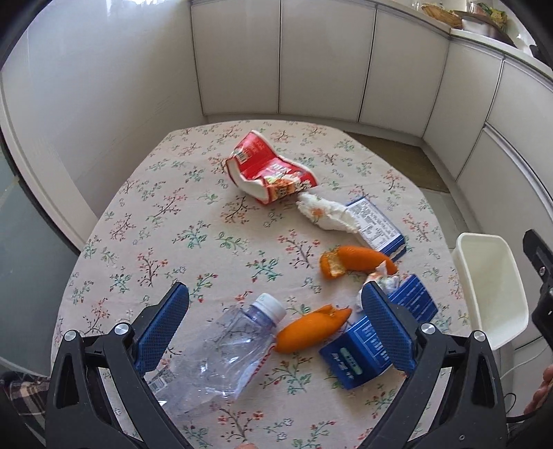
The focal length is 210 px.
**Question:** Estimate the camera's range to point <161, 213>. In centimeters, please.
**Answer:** 30.1 centimeters

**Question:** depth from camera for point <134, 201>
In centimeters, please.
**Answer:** 31.9 centimeters

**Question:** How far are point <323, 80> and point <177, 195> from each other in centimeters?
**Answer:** 85.6 centimeters

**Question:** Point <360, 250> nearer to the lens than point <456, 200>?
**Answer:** yes

